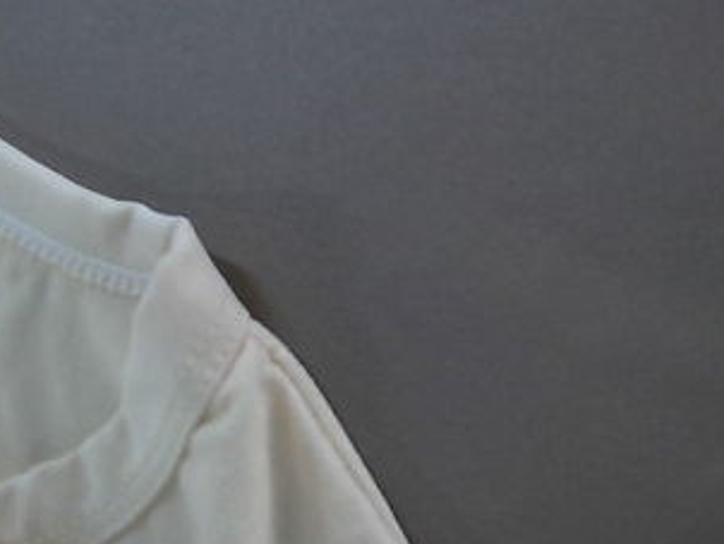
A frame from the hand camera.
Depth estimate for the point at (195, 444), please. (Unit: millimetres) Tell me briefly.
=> About 188mm from the camera.
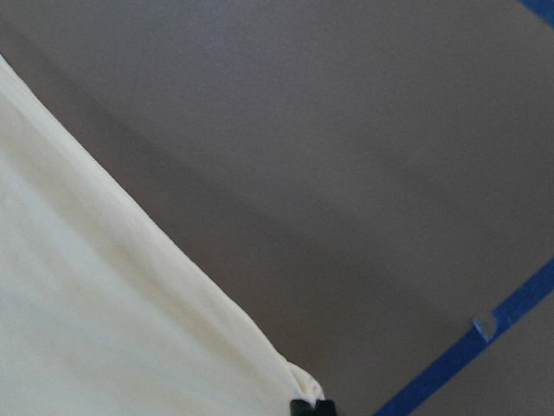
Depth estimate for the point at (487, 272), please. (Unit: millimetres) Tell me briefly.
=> About 186mm from the camera.
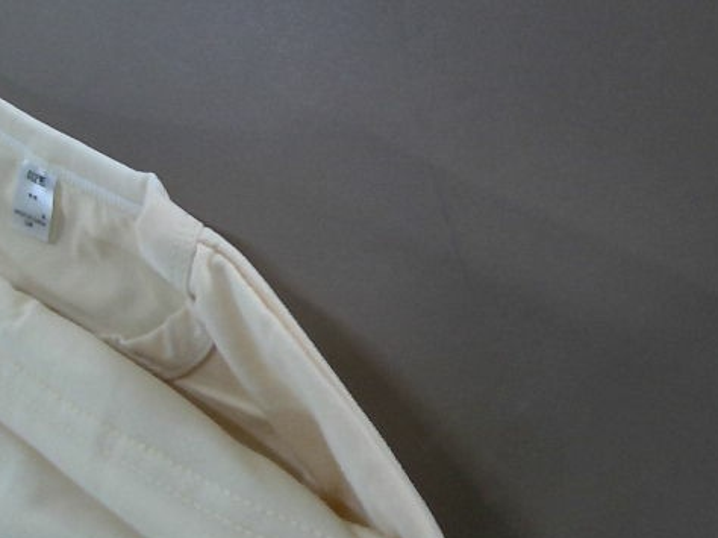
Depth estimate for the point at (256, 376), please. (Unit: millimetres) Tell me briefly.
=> About 216mm from the camera.
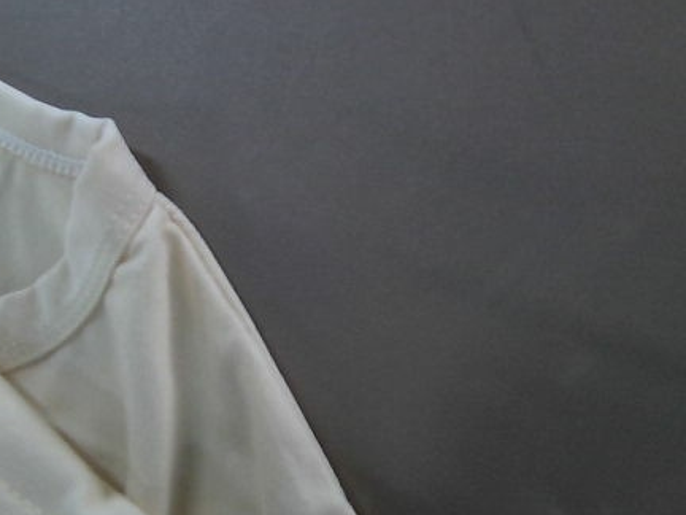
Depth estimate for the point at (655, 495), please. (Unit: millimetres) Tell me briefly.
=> About 150mm from the camera.
